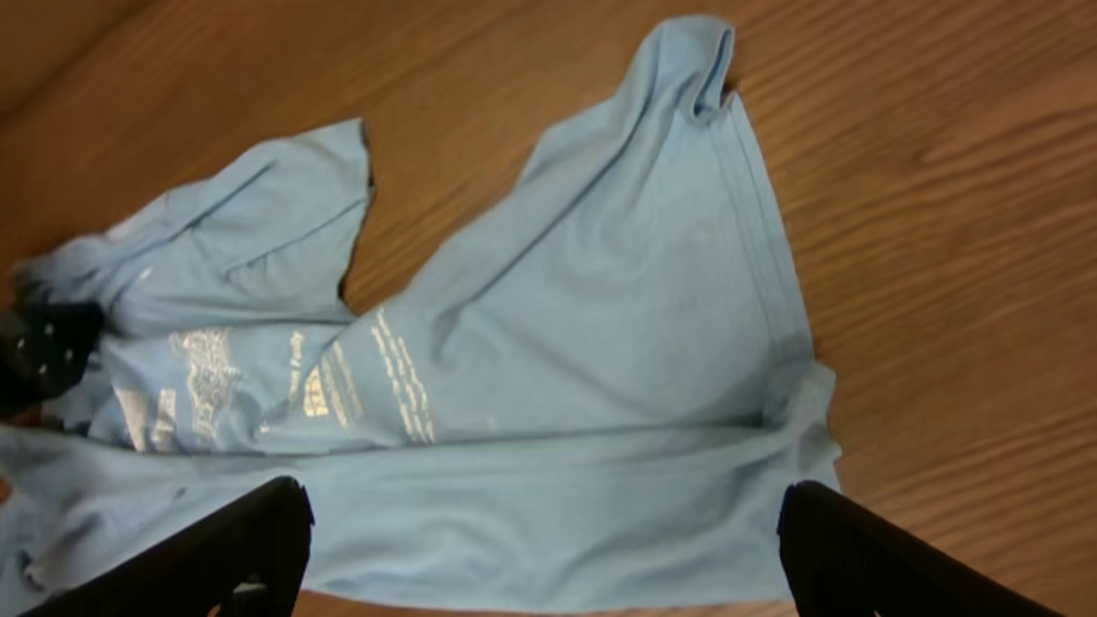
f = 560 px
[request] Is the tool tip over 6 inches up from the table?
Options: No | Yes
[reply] Yes
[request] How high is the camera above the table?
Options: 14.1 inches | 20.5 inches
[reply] 14.1 inches
